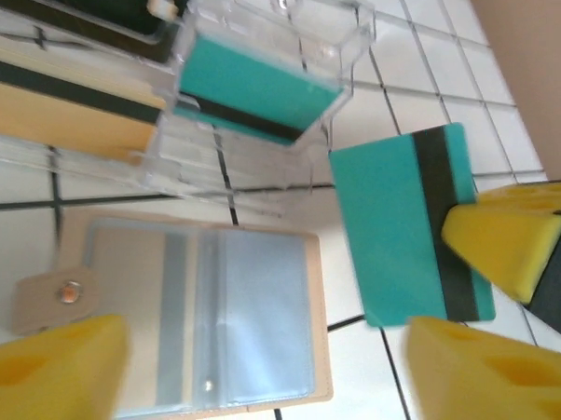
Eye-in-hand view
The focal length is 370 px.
Input: distance from fingertips to the card holder at (220, 301)?
a: 379 mm
b: 216 mm
c: 70 mm
d: 123 mm
Output: d
